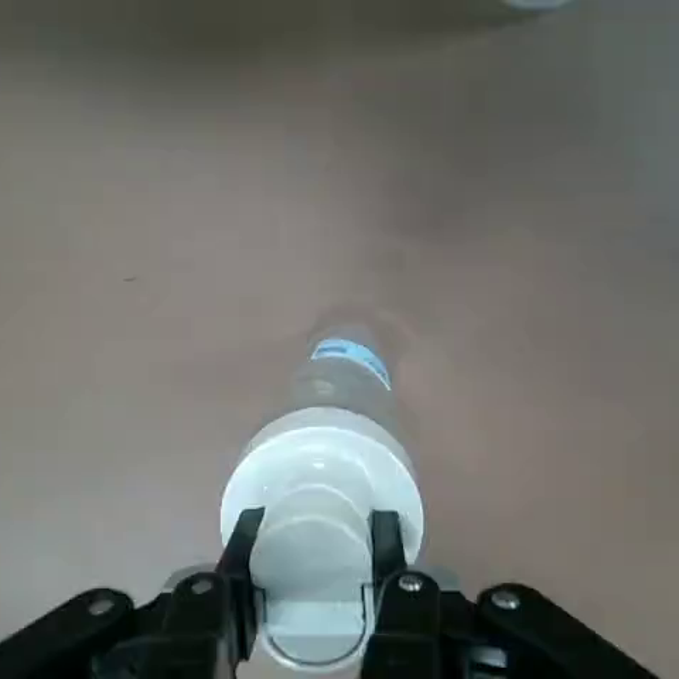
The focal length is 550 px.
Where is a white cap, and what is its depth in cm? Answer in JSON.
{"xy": [318, 467], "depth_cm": 15.3}
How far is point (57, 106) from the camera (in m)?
0.36
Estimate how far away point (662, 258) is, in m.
0.36
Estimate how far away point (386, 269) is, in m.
0.37
